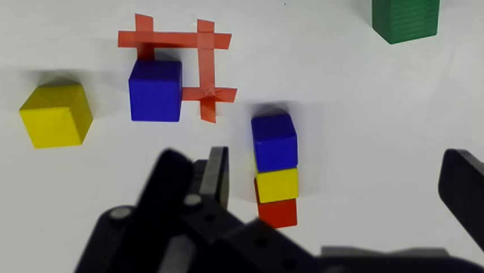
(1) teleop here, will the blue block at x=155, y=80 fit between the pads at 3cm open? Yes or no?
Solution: No.
